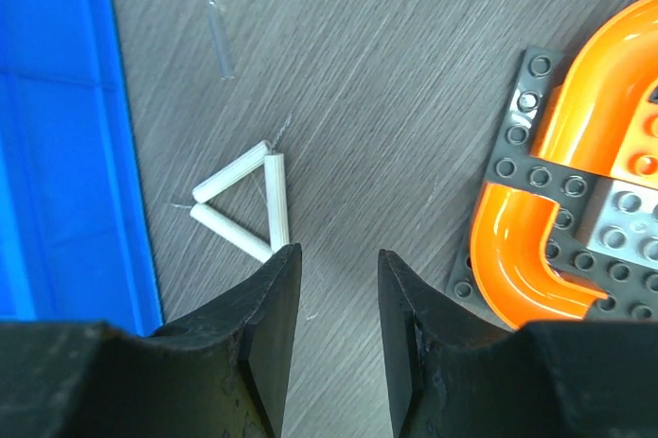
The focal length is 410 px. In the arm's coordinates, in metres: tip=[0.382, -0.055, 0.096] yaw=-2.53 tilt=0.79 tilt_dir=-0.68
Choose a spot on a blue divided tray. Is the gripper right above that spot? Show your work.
Blue divided tray: pixel (45, 246)
Where the gripper would land: (379, 225)
Gap right in the image ≈ -0.140 m
Gap up in the image ≈ -0.003 m
Image right, in the arm's axes = (cos(yaw), sin(yaw)) = (cos(-2.53), sin(-2.53)) = (-0.819, -0.574)
Image up, in the arm's axes = (-sin(yaw), cos(yaw)) = (0.574, -0.819)
Move = gap right × image right + gap up × image up = -0.140 × (-0.819, -0.574) + (-0.003) × (0.574, -0.819) = (0.113, 0.083) m
New position = tip + move = (0.382, -0.055) + (0.113, 0.083) = (0.495, 0.028) m
Length of the move = √(0.113² + 0.083²) = 0.140 m
Lined up (within 0.02 m)? 0.140 ≥ 0.02, so no
